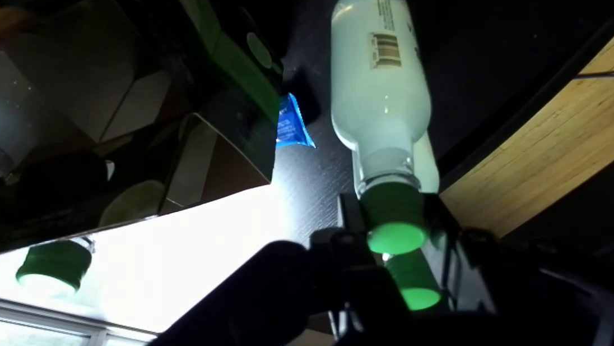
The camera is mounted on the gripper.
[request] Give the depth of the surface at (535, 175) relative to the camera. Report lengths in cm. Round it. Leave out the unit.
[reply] 142
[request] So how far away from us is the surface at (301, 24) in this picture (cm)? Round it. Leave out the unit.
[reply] 26
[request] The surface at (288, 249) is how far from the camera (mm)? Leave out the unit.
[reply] 118
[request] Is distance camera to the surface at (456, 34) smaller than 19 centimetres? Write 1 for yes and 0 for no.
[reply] 0
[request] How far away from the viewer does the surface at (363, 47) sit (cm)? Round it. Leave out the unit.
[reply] 20
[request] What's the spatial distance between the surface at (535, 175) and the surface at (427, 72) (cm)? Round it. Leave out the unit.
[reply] 134
